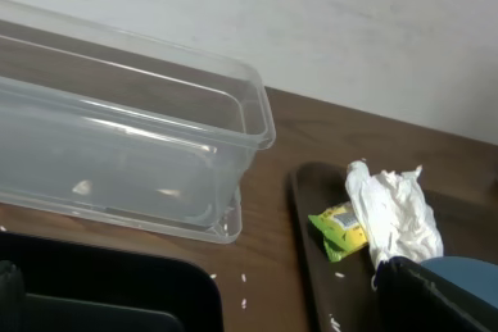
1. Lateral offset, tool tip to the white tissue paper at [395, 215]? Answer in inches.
Right 6.7 in
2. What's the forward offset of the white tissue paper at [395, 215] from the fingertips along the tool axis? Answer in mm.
220 mm
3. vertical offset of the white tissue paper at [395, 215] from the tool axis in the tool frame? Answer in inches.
Down 5.8 in
